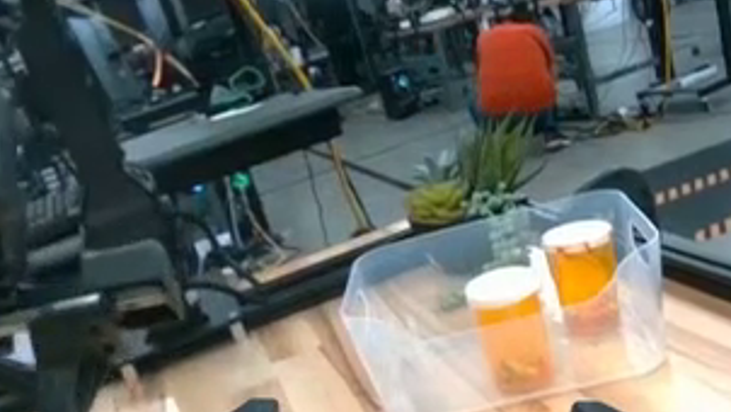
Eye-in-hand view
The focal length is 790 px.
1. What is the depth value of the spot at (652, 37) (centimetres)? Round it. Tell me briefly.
Its depth is about 465 centimeters.
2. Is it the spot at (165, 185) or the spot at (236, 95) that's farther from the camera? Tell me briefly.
The spot at (236, 95) is more distant.
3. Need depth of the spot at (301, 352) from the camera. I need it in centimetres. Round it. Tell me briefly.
Looks like 67 centimeters.
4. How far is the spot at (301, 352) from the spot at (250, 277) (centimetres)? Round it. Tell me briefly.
Approximately 17 centimeters.
